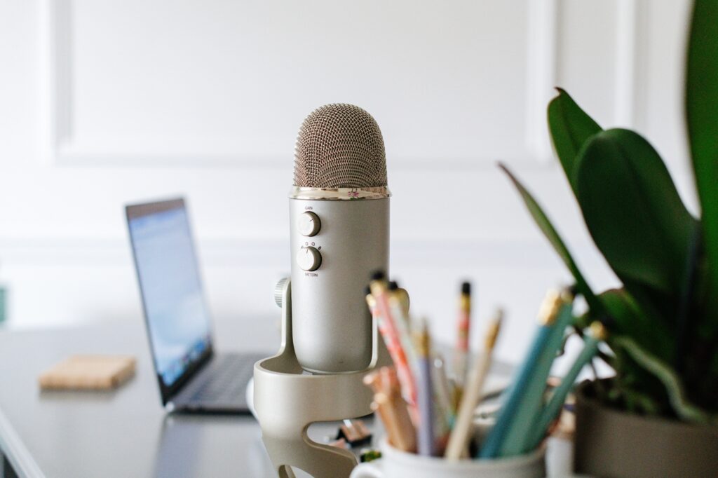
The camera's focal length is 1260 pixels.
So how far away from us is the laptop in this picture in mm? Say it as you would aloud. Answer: one thousand three hundred fifty-one millimetres
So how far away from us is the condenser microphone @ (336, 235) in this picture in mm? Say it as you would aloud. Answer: eight hundred eighty-one millimetres
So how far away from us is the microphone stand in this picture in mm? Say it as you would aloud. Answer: eight hundred sixty-eight millimetres
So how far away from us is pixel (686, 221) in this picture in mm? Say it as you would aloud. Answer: seven hundred forty-four millimetres
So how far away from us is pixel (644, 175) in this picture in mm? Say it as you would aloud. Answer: seven hundred thirty-five millimetres
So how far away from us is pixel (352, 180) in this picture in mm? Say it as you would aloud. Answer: eight hundred eighty-five millimetres
